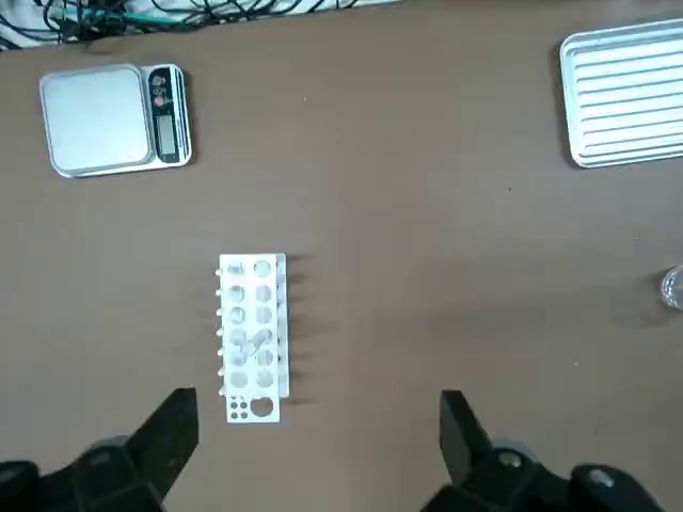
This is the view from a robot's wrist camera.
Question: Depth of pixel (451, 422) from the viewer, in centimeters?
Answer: ~11.9 cm.

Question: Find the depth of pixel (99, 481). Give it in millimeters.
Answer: ~88 mm.

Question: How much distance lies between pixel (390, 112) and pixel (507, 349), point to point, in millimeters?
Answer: ~404 mm.

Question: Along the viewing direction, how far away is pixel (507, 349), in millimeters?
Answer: ~637 mm.

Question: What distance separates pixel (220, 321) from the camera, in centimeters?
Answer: ~63.6 cm.

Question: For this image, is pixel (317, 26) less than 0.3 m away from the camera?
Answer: No.

